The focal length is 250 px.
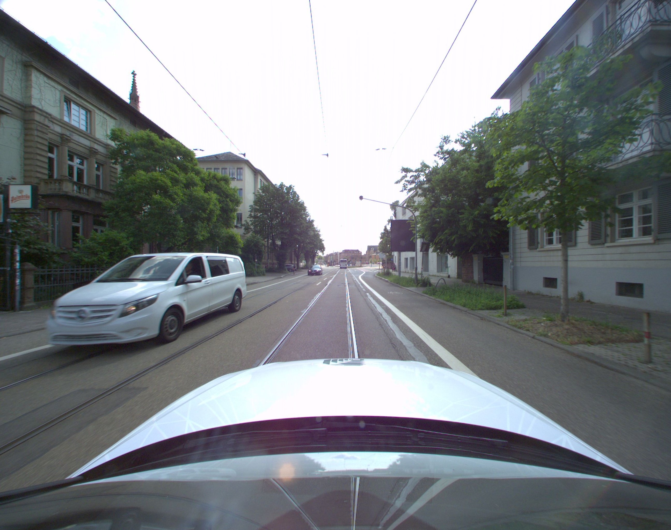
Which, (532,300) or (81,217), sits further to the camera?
(81,217)

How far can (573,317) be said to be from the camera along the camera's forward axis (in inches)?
257

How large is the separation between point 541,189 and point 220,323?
8.70 metres

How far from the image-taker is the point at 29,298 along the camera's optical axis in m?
8.63

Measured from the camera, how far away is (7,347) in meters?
5.01

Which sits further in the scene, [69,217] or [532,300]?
[69,217]

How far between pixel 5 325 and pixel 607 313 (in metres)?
17.0

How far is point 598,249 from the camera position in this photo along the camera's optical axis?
9022 millimetres

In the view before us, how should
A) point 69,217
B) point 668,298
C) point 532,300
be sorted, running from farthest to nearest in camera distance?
1. point 69,217
2. point 532,300
3. point 668,298

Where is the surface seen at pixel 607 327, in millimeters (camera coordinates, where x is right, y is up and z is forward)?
(5837, -1374, 5476)

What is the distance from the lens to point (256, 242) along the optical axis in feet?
102

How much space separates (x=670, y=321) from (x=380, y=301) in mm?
7714

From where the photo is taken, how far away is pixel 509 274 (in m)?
14.0

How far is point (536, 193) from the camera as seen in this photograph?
218 inches

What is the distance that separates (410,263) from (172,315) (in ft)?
132

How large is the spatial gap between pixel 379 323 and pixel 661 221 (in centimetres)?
865

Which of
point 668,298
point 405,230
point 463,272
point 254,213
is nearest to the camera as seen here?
point 668,298

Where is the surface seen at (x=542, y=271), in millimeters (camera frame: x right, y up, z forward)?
(9320, -349, 11541)

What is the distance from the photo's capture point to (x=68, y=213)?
1358 centimetres

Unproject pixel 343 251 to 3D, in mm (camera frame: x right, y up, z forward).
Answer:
(947, 3803, 77834)

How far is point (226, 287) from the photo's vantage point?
24.2 ft

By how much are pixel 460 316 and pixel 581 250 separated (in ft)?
21.4

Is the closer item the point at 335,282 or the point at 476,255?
the point at 476,255
